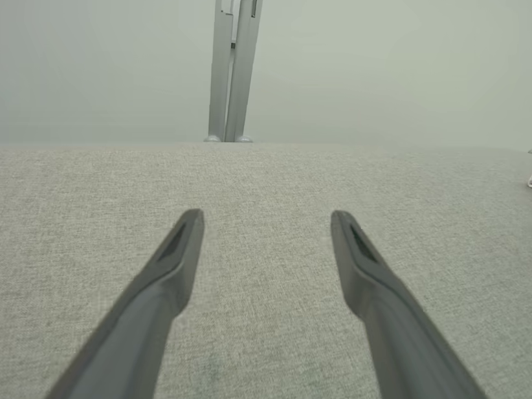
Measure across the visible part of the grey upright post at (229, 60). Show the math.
True size ~ 7.7 cm
Edge pixels: (212, 59), (253, 62)
Apparent size = sqrt((253 - 212)**2 + (62 - 59)**2) = 41 px
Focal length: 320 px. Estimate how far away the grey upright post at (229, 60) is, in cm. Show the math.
Depth = focal length * true size / apparent size = 320 * 7.7 / 41 = 60.1 cm
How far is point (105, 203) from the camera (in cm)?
22.6
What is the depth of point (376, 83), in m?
0.687
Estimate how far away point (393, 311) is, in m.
0.068
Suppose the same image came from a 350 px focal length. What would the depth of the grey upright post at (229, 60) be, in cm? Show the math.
Depth = focal length * true size / apparent size = 350 * 7.7 / 41 = 65.7 cm
